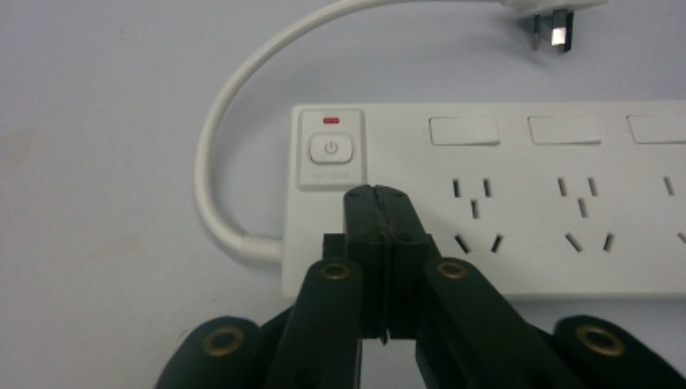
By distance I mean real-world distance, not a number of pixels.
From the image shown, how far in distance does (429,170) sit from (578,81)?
0.384 feet

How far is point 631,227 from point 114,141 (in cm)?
24.2

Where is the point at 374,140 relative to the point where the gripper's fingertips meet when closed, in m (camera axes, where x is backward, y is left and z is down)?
(-0.041, -0.005, -0.030)

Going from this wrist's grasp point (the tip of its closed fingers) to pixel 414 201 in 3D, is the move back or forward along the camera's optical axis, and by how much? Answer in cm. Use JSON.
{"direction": "forward", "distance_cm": 3.1}

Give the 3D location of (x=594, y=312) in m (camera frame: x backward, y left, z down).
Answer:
(-0.152, -0.110, 0.051)

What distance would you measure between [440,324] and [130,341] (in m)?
0.143

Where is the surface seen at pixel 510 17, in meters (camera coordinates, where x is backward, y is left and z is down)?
(-0.210, -0.101, -0.106)

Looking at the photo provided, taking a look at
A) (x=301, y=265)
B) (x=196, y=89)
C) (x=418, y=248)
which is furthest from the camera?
(x=196, y=89)

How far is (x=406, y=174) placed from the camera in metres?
0.148

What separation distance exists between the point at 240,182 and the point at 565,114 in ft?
0.507

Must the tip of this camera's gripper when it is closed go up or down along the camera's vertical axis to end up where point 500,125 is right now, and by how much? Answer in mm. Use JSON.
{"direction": "up", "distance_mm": 37}

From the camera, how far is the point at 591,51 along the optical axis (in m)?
0.201

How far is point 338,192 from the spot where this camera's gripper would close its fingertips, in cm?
3.6

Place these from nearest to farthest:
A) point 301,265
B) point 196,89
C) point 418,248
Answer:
point 418,248, point 301,265, point 196,89

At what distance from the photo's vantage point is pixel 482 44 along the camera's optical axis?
20.3 centimetres

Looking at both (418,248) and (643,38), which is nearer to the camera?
(418,248)

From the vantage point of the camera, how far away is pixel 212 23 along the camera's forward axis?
210 millimetres

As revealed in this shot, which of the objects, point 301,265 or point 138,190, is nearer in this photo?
point 301,265

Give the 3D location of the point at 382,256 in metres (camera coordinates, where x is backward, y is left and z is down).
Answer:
(-0.078, -0.009, 0.014)

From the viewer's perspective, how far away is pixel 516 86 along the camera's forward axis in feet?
0.632

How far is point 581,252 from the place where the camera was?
137 millimetres

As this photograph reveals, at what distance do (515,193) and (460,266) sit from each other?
0.086 metres

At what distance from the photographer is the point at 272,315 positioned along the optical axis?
15.2 centimetres

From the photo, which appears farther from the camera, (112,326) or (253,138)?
(253,138)

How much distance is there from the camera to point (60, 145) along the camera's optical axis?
18.2 centimetres

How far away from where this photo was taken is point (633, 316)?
0.152 meters

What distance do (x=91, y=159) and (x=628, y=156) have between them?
0.253m
